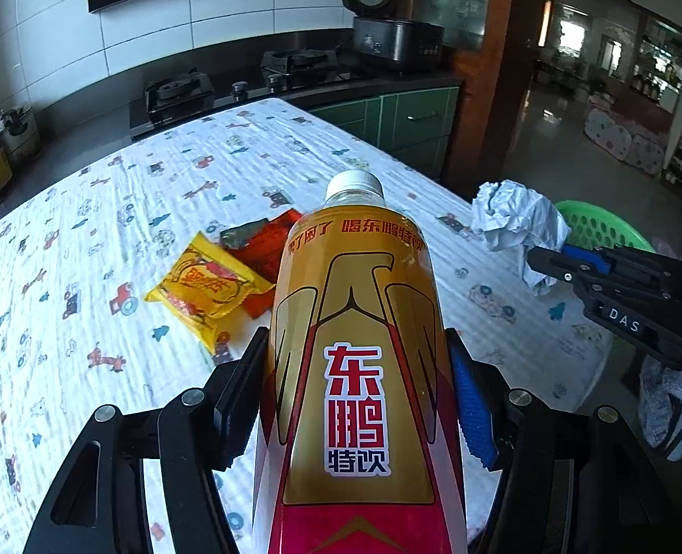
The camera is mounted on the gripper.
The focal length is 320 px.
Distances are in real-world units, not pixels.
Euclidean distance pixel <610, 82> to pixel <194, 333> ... 238.5 inches
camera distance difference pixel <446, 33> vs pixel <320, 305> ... 34.8 inches
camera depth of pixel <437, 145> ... 44.9 inches
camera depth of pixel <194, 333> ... 9.1 inches
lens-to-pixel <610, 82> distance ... 119.6 inches
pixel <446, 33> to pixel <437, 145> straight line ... 19.8 inches
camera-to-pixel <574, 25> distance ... 117.4 inches
